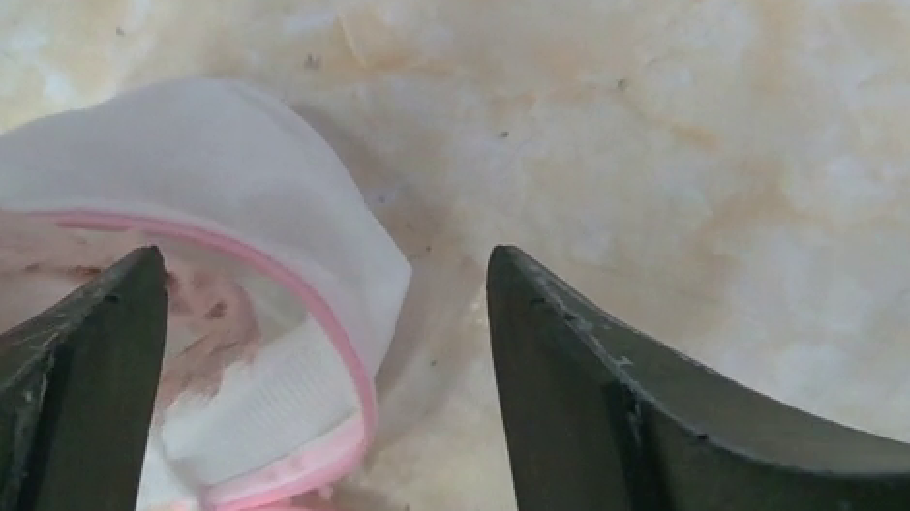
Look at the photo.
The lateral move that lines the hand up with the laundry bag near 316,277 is 0.006 metres to the left.
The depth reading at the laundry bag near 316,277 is 0.261 metres.
